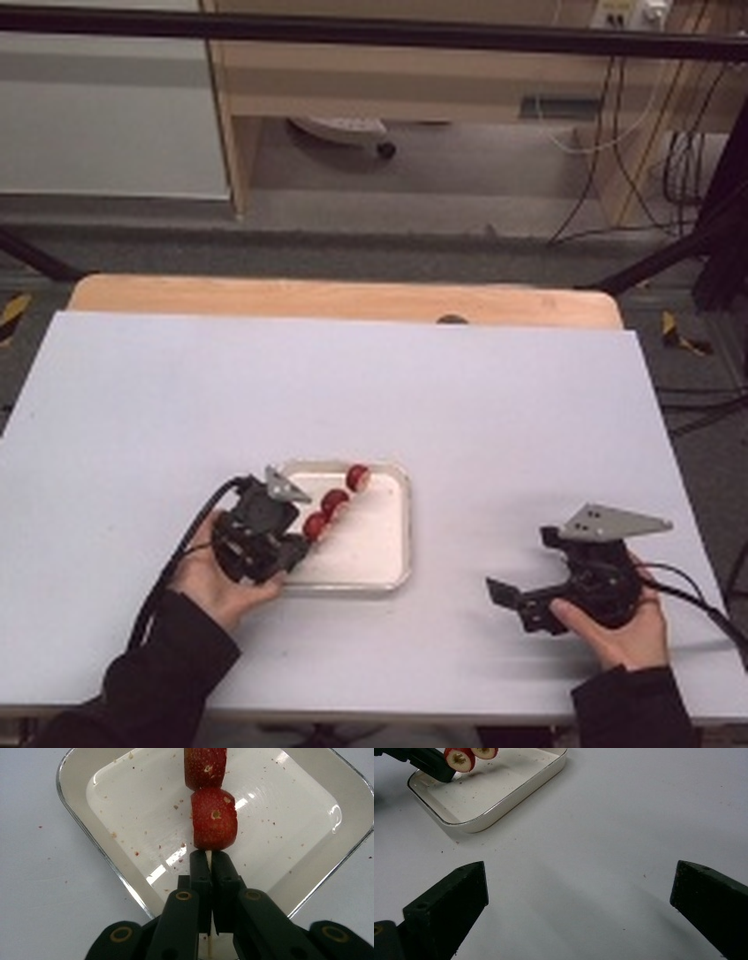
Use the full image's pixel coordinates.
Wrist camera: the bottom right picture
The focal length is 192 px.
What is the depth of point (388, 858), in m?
0.18
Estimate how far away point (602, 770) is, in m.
0.19
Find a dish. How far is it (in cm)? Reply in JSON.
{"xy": [519, 788], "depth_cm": 16.9}
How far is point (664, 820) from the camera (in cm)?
14.3
